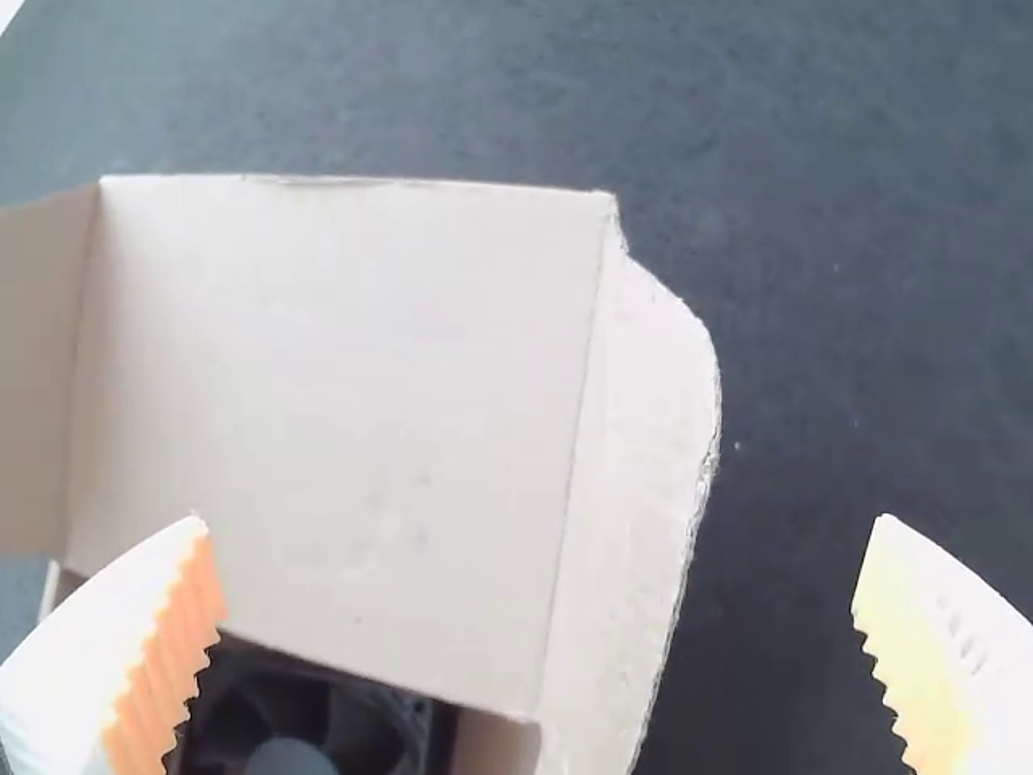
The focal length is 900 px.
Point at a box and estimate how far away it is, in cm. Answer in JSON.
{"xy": [431, 410], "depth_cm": 21.1}
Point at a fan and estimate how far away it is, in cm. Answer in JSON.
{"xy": [267, 706], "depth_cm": 28.0}
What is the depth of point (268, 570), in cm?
22.3
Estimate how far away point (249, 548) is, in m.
0.225
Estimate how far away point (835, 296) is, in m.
0.324
